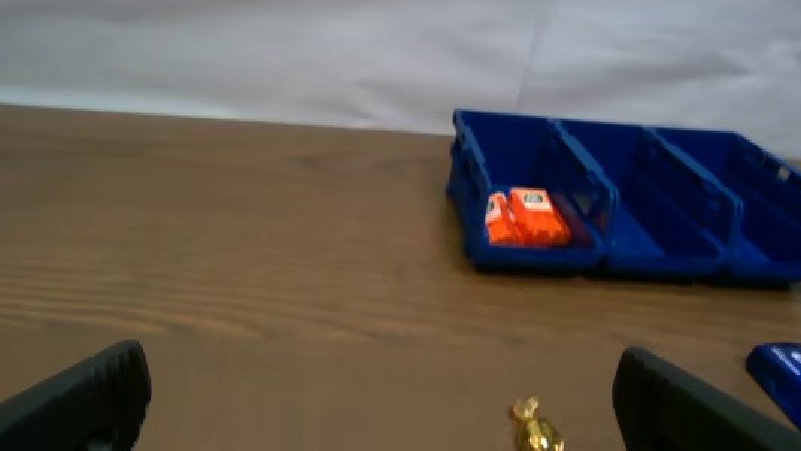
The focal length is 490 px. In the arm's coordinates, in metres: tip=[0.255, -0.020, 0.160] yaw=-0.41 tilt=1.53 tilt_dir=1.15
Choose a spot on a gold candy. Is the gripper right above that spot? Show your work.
Gold candy: pixel (536, 432)
Going straight down, the gripper lands: below the picture
Error right in the picture ≈ 0.098 m
Error up in the picture ≈ 0.103 m
Picture right, in the arm's axes = (cos(yaw), sin(yaw)) = (cos(-0.41), sin(-0.41)) = (0.917, -0.399)
Picture up, in the arm's axes = (-sin(yaw), cos(yaw)) = (0.399, 0.917)
Move = error right * picture right + error up * picture up = 0.098 * (0.917, -0.399) + 0.103 * (0.399, 0.917) = (0.131, 0.055) m
Goal = tip + move = (0.255, -0.020) + (0.131, 0.055) = (0.386, 0.035) m
Distance to move = sqrt(0.131^2 + 0.055^2) = 0.142 m
Lined up (within 0.02 m)? 0.142 >= 0.02, so no
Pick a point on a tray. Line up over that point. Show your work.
Tray: pixel (651, 211)
Going straight down, the gripper lands: below the picture
Error right in the picture ≈ 0.260 m
Error up in the picture ≈ 0.340 m
Picture right, in the arm's axes = (cos(yaw), sin(yaw)) = (cos(-0.41), sin(-0.41)) = (0.917, -0.399)
Picture up, in the arm's axes = (-sin(yaw), cos(yaw)) = (0.399, 0.917)
Move = error right * picture right + error up * picture up = 0.260 * (0.917, -0.399) + 0.340 * (0.399, 0.917) = (0.374, 0.208) m
Goal = tip + move = (0.255, -0.020) + (0.374, 0.208) = (0.629, 0.188) m
Distance to move = sqrt(0.374^2 + 0.208^2) = 0.428 m
Already lined up (within 0.02 m)? 0.428 >= 0.02, so no
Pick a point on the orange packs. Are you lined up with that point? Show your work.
Orange packs: pixel (527, 218)
Going straight down, the gripper lands: below the picture
Error right in the picture ≈ 0.124 m
Error up in the picture ≈ 0.279 m
Picture right, in the arm's axes = (cos(yaw), sin(yaw)) = (cos(-0.41), sin(-0.41)) = (0.917, -0.399)
Picture up, in the arm's axes = (-sin(yaw), cos(yaw)) = (0.399, 0.917)
Move = error right * picture right + error up * picture up = 0.124 * (0.917, -0.399) + 0.279 * (0.399, 0.917) = (0.225, 0.206) m
Goal = tip + move = (0.255, -0.020) + (0.225, 0.206) = (0.480, 0.186) m
Distance to move = sqrt(0.225^2 + 0.206^2) = 0.305 m
Lined up (within 0.02 m)? 0.305 >= 0.02, so no
